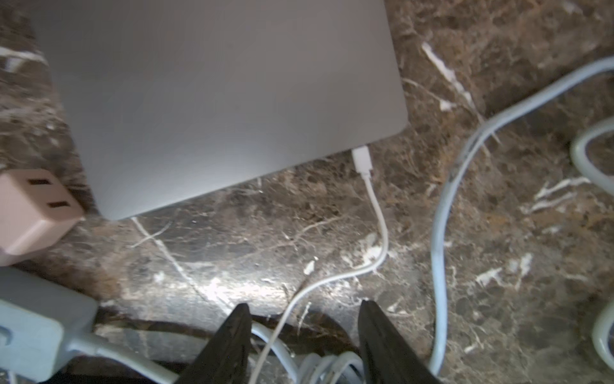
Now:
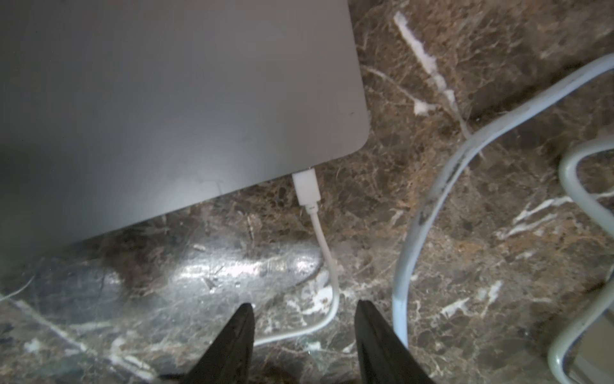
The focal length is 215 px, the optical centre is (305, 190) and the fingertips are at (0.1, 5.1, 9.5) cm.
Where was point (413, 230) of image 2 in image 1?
[445, 187]
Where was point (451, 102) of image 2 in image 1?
[469, 101]
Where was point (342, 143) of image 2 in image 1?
[387, 124]
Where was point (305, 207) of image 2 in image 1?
[360, 175]
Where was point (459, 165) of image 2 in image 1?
[477, 140]
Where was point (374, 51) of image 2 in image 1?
[408, 68]
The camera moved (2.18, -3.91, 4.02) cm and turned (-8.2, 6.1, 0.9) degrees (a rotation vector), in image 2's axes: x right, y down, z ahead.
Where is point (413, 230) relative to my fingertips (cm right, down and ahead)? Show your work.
Same point in image 1: (445, 187)
Lens distortion: small
With the camera's turn undone = (445, 187) rotated by (8.2, -6.1, -0.9) degrees = (416, 155)
Parallax in y = 155 - 230 = -75 px
Pixels from centre = 155 - 190 = -35 px
Depth = (focal length * move down - pixels from centre * move ahead) / parallax = (215 * (-3.91) - (-35) * 4.02) / (-75) = (-840.65 - (-140.7)) / (-75) = -699.95 / (-75) = 9.3 cm
Right of the camera = (x - centre x) * depth / focal length = (413 - 305) * 9.3 / 215 = 4.7 cm
Down from the camera = (y - centre y) * depth / focal length = (230 - 190) * 9.3 / 215 = 1.7 cm
Offset = (right, down, depth) - fingertips = (4.7, 1.7, 9.3) - (0.1, 5.1, 9.5) = (4.6, -3.4, -0.2) cm
Between the fingers? no
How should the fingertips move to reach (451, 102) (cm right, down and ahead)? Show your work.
Same point in image 1: (469, 101)
Lens distortion: small, but non-square pixels can throw off triangulation
Depth by eye ~ 11.2 cm
Right of the camera ~ 7.6 cm
Down from the camera ~ -4.3 cm
Offset = (right, down, depth) - fingertips = (7.6, -4.3, 11.2) - (0.1, 5.1, 9.5) = (7.5, -9.4, 1.7) cm
Between the fingers? no
